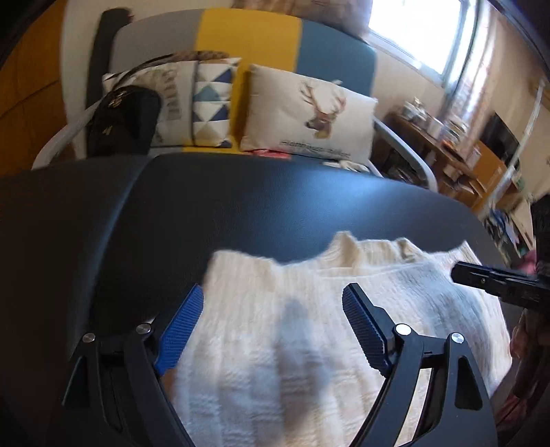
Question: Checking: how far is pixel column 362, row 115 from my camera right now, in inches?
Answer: It's roughly 26.6 in from the lens.

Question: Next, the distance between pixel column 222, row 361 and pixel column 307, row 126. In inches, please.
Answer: approx 27.5 in

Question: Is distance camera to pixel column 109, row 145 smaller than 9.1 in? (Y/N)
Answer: N

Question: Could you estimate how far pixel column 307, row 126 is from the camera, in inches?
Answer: Approximately 25.5 in.

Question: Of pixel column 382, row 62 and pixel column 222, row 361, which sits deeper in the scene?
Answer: Pixel column 382, row 62 lies farther out.

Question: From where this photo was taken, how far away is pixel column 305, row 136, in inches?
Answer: The camera is 26.2 in from pixel column 305, row 136.

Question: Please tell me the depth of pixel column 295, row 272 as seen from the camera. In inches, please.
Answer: The camera is 7.1 in from pixel column 295, row 272.

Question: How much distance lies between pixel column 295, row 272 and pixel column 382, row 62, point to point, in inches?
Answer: Approximately 51.8 in.

